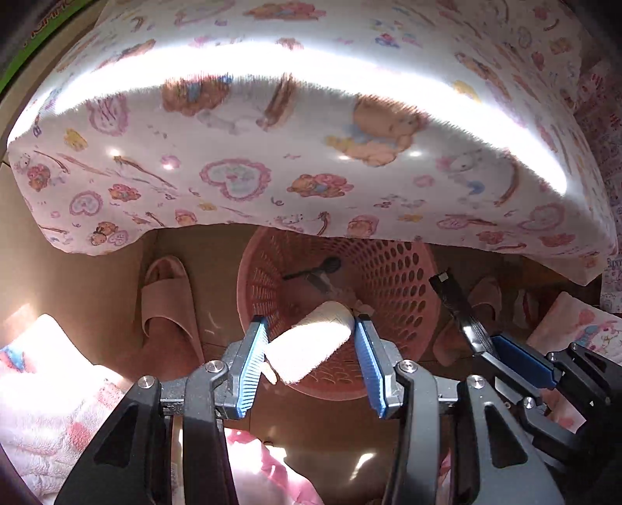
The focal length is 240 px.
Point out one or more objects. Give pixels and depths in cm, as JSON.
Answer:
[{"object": "black spoon", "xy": [319, 270], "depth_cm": 46.8}, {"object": "pink cartoon-print cloth", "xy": [311, 155], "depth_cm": 8.4}, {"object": "round pink perforated plastic basket", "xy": [393, 295], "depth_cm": 36.1}, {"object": "pink slipper", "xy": [167, 299], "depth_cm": 36.9}, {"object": "crumpled white paper wad", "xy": [311, 342], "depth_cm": 10.5}]

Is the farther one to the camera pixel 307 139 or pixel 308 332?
pixel 308 332

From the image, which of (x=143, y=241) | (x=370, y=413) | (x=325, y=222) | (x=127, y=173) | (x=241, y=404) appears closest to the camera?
(x=241, y=404)

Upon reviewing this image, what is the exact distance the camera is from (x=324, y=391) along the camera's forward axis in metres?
0.234

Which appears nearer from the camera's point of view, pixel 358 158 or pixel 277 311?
pixel 358 158

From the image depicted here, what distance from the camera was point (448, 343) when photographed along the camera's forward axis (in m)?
0.443

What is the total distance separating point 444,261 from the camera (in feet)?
1.657

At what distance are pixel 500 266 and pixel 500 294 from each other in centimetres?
8.9

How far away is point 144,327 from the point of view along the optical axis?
1.154ft

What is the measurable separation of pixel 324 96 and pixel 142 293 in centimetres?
47.0

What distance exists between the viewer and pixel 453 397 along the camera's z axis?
6.3 centimetres

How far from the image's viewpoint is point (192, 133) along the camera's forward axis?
0.224 ft

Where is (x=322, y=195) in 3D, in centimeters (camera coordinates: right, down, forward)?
(0.8, -3.6, 13.2)

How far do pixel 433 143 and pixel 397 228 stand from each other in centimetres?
11.4

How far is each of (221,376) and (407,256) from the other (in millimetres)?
294

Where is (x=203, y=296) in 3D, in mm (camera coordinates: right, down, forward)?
(-211, 74, 437)

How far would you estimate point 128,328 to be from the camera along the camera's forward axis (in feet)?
1.090

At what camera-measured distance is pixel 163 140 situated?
2.75 inches
